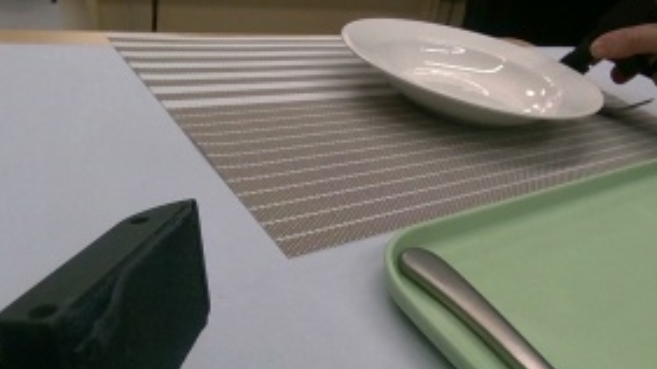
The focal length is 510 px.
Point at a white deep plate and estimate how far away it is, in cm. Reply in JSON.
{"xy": [482, 78], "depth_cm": 46.8}
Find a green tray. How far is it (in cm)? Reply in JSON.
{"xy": [571, 253], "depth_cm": 25.8}
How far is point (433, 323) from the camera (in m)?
0.18
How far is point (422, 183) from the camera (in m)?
0.29
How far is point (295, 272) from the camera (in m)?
0.21
